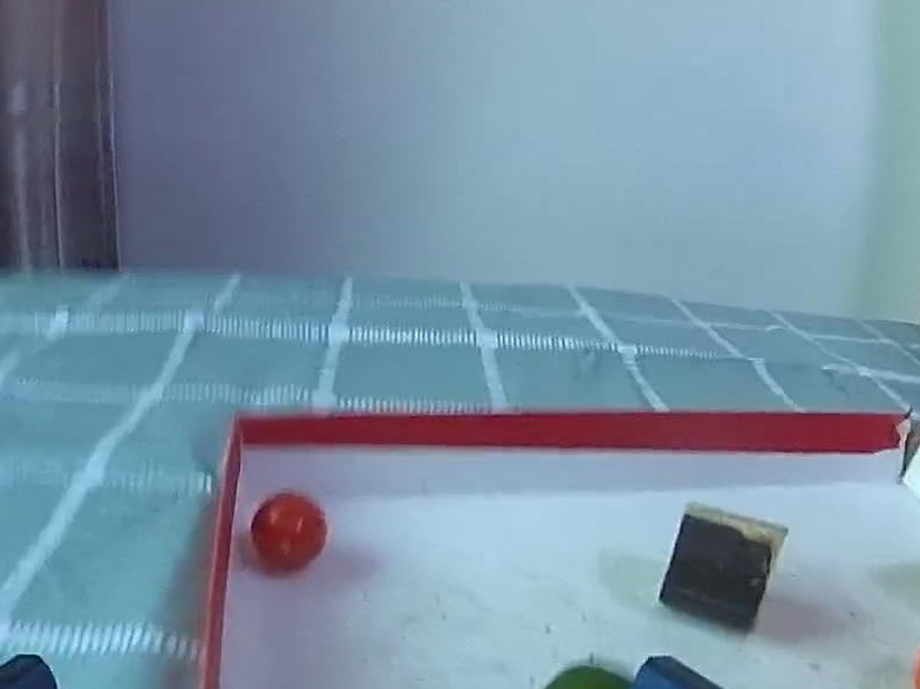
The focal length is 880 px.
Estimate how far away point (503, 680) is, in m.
0.248
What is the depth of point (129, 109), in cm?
132.0
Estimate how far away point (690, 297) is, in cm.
117.4
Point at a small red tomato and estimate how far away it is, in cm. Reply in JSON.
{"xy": [290, 526], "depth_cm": 29.4}
